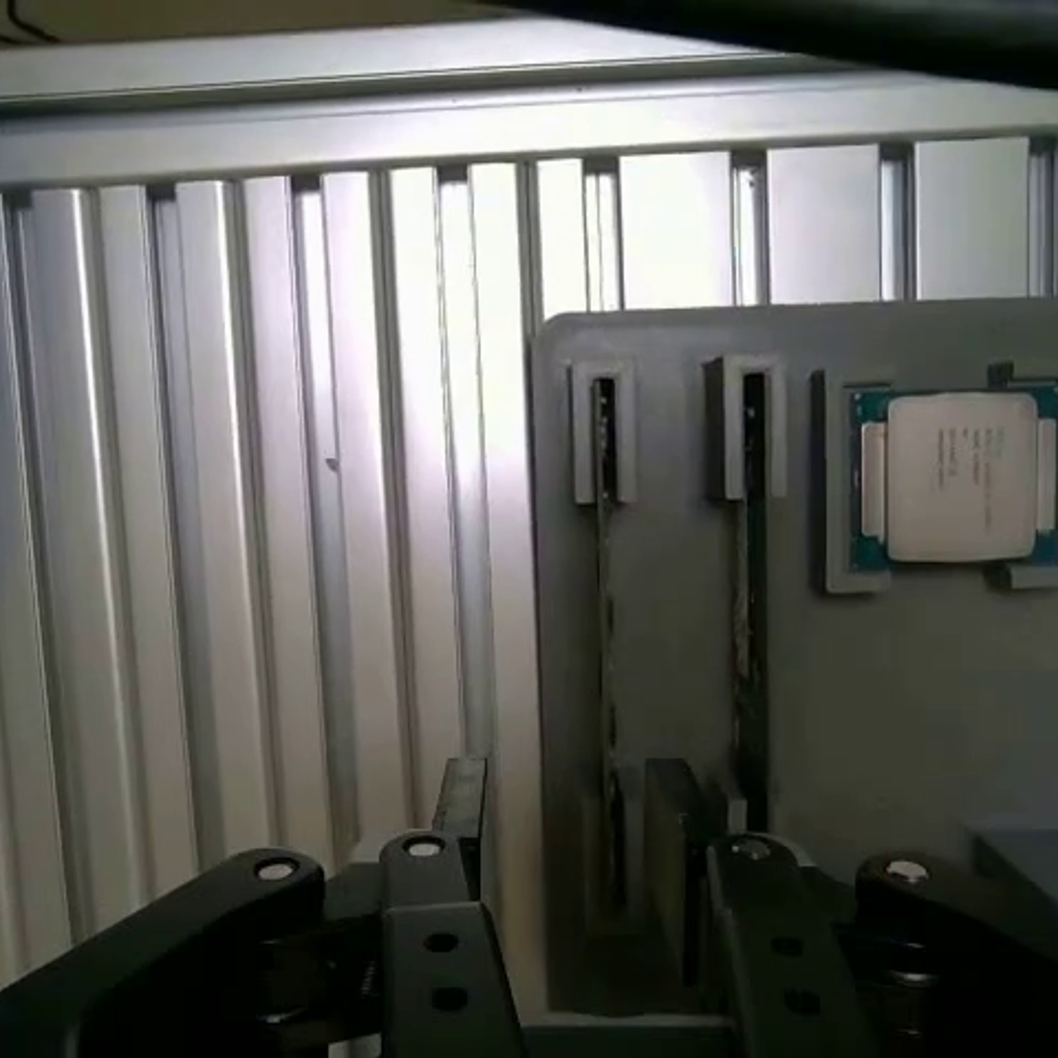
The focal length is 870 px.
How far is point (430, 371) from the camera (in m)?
0.246
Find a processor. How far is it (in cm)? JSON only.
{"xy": [948, 474], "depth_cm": 21.7}
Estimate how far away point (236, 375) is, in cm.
24.8
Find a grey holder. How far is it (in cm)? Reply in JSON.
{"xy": [900, 748], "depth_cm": 23.6}
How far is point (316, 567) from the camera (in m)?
0.252
